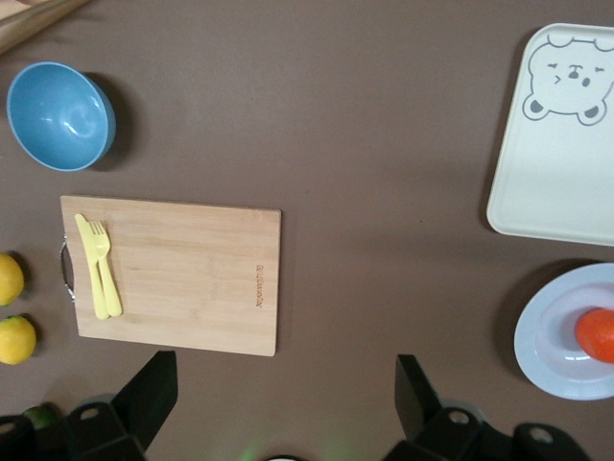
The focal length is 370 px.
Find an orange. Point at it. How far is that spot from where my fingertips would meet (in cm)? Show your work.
Where the fingertips would meet: at (286, 375), depth ≈ 16.4 cm
Orange: at (596, 326), depth ≈ 51.6 cm
Ahead = object depth − fingertip depth = 51.6 − 16.4 = 35.2 cm
Right of the fingertips ≈ 41.1 cm
Down from the fingertips ≈ 6.6 cm
Total distance = √(ahead² + right² + down²) = √(35.2² + 41.1² + 6.6²) = 54.5 cm
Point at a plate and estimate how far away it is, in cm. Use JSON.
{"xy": [553, 360], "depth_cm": 56.3}
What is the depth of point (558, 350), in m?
0.565
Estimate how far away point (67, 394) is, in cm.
66.2
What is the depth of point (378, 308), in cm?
57.3
